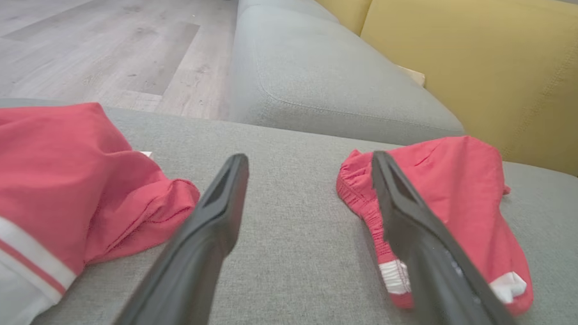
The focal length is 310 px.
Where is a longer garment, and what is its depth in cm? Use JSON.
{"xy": [33, 197], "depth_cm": 15.6}
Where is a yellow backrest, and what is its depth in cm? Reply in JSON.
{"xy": [533, 63], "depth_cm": 69.5}
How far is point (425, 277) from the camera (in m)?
0.068
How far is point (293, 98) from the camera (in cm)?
64.4
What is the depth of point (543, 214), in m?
0.406
